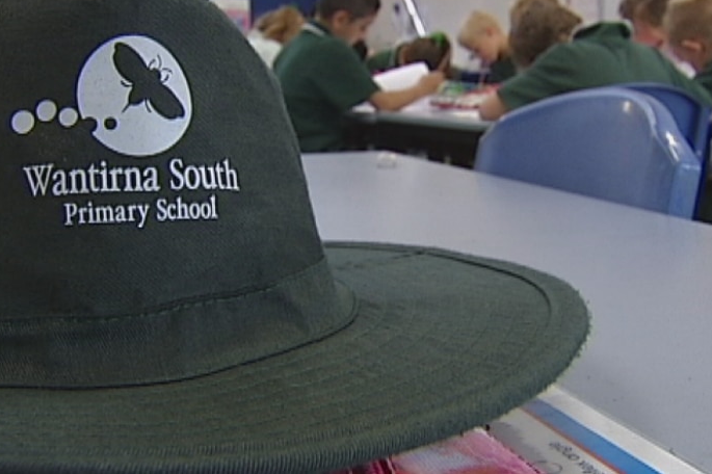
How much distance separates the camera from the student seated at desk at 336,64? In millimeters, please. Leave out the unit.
4467
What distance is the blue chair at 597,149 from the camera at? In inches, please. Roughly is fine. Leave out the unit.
104
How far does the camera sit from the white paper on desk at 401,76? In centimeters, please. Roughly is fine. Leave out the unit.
495
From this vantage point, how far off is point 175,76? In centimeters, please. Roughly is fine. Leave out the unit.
167
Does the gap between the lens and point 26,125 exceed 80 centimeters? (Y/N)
Y
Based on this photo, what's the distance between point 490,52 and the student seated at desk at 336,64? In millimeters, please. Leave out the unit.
1113
